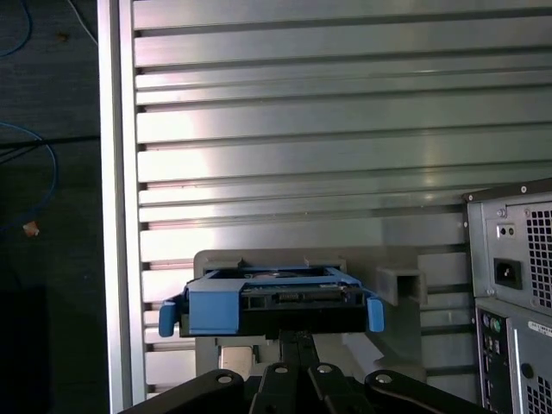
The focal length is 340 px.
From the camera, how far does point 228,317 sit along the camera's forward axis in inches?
6.95

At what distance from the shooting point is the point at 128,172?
0.34 meters

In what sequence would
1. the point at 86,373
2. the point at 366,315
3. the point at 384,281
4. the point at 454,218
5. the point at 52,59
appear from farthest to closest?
the point at 52,59 > the point at 86,373 > the point at 454,218 > the point at 384,281 > the point at 366,315

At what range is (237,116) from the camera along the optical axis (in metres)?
0.34

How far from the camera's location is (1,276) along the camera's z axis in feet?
3.74

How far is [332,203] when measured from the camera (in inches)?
13.32

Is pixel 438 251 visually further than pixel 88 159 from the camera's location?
No

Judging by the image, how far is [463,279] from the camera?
33.4cm

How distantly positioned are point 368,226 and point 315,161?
83mm

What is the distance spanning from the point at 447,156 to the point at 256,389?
12.30 inches

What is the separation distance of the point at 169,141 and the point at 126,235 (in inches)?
4.14

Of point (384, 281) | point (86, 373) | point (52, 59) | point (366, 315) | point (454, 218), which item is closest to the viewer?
point (366, 315)

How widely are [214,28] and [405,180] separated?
0.25 m

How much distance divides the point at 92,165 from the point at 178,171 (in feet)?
3.24

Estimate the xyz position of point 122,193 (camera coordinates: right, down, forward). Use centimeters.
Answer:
(-15.7, -1.7, 34.5)

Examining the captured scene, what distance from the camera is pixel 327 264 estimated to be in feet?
1.01

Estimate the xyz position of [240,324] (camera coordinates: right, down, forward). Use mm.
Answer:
(-19, 60, 178)

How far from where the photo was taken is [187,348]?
0.33 meters

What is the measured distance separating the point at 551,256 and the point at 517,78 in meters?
0.20

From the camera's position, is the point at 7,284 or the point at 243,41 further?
the point at 7,284

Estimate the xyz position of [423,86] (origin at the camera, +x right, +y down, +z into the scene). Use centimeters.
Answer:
(14.9, -12.6, 34.4)

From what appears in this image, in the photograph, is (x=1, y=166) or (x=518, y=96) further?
(x=1, y=166)

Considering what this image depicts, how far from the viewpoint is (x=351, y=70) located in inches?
13.57
